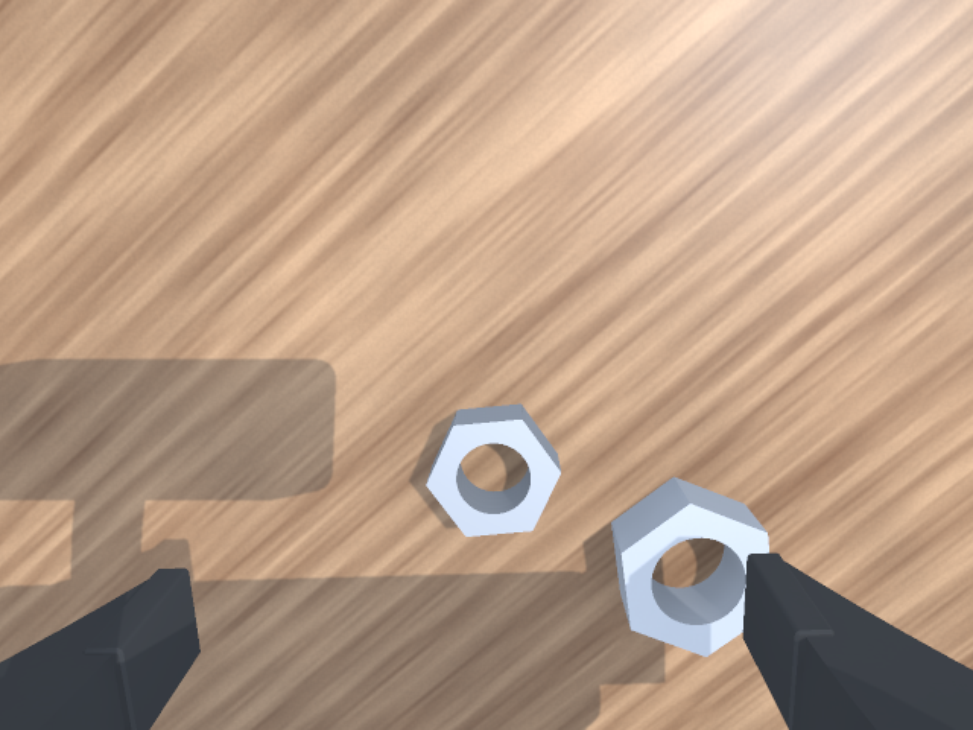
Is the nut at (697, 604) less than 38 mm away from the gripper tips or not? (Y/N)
N.
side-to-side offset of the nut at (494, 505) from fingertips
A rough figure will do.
Centering the tool tip on the nut at (494, 505) calls for a sideways translation of 4 mm to the right.
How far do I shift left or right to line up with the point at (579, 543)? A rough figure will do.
Measured left/right from the fingertips, the point at (579, 543) sits 24 mm to the right.
